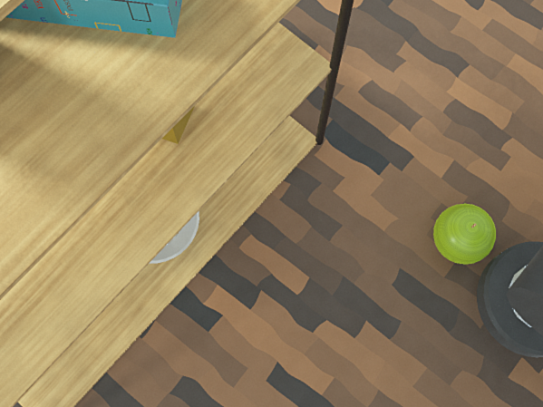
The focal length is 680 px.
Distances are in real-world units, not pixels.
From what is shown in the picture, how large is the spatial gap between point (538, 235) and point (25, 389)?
593 mm

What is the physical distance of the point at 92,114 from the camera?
0.436 metres

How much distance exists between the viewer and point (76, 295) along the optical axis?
0.593m

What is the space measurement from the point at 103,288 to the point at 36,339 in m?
0.069

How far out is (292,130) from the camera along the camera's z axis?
0.845 m

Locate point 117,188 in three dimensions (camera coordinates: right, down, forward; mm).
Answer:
(-140, -14, 622)

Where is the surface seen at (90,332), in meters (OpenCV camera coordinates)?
(-0.205, 0.145, 0.772)

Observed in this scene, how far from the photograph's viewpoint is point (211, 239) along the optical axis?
31.66 inches

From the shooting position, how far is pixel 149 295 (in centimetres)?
78.5

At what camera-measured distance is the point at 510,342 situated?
747 millimetres

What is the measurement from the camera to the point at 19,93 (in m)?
0.440

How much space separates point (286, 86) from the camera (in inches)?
25.70

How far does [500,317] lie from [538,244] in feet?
0.323

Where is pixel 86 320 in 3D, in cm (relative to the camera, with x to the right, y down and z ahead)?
(-15.9, 10.0, 58.7)

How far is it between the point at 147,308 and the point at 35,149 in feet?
1.259

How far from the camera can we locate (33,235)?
413 mm
